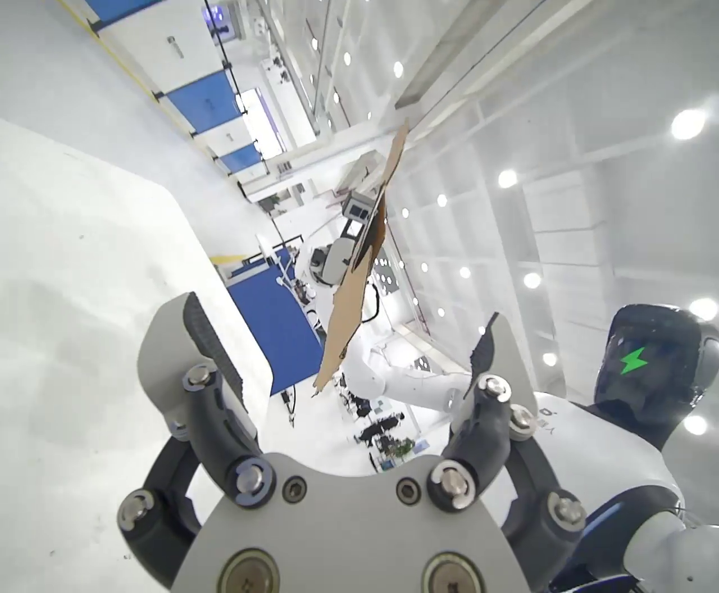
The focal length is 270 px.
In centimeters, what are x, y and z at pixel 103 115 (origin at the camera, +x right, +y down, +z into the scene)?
(-188.6, -143.2, 187.0)

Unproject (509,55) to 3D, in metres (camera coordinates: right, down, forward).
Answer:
(3.254, -5.087, 5.091)

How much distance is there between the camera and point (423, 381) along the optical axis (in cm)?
66.6

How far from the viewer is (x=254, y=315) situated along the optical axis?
133.6cm

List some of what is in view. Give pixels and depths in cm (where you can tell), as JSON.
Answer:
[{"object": "carton", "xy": [351, 298]}, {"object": "bench", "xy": [68, 253], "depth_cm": 28.8}]

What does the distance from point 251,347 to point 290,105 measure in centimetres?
887.8

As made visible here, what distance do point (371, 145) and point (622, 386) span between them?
9539 millimetres

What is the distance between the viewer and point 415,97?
8.311 m

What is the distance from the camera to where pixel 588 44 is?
183.81 inches

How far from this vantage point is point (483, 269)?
30.481 ft

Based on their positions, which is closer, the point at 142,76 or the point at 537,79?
the point at 142,76

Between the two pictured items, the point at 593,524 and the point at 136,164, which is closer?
the point at 593,524

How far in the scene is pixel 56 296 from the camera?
0.253 meters

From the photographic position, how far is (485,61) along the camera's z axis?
17.406 feet

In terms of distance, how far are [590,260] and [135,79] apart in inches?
386.92

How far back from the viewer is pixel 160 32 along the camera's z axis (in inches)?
102.17

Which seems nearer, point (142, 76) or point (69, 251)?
point (69, 251)

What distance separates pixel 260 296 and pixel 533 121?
29.661 ft
